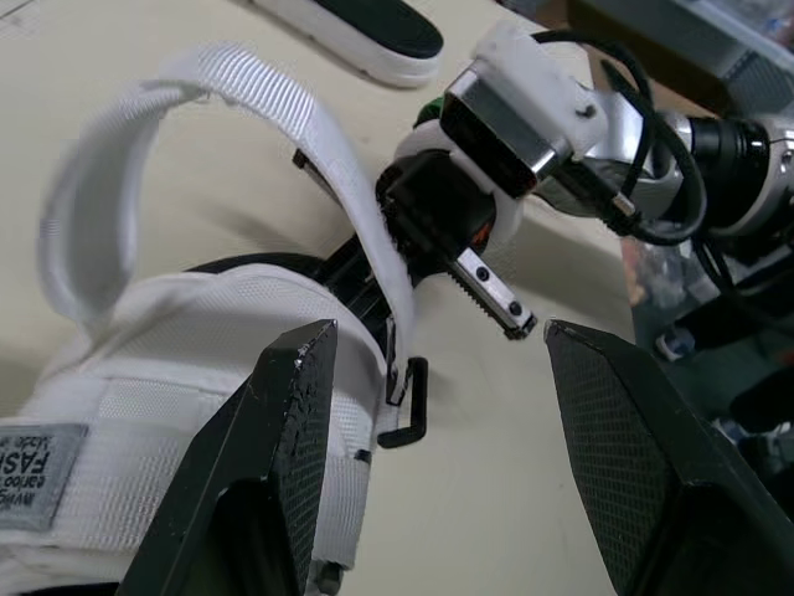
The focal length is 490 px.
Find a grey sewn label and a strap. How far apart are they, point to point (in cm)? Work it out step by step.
Grey sewn label: at (37, 453), depth ≈ 9.2 cm
Strap: at (89, 222), depth ≈ 10.0 cm
Difference across the image ≈ 4.6 cm
Depth difference = 10.0 - 9.2 = 0.8 cm
Straight-line distance = √(difference across the image² + depth difference²) = √(4.6² + 0.8²) = 4.7 cm
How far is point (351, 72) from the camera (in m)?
0.34
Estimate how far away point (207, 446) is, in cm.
6.5
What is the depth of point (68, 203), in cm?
9.4
